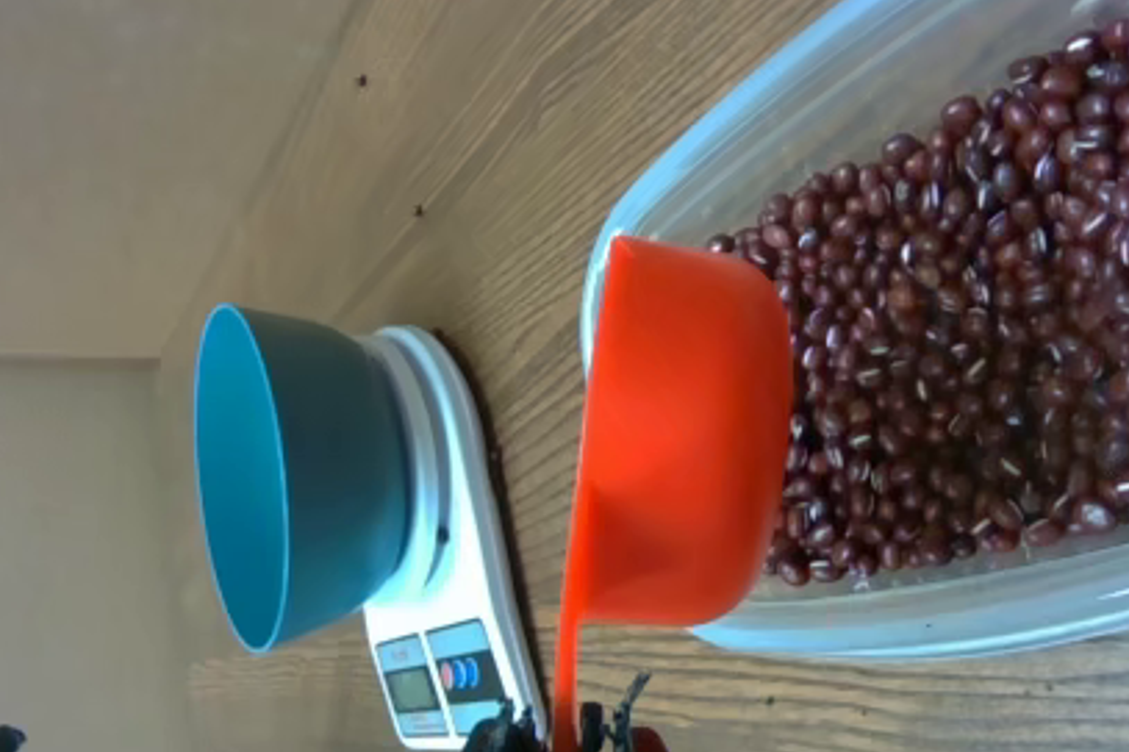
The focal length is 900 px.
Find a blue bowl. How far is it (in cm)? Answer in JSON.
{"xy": [300, 442], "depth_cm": 36.8}
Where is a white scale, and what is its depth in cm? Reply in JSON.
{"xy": [442, 614], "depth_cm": 44.3}
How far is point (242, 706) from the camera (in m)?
0.88
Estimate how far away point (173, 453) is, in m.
1.06
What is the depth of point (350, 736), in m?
0.63
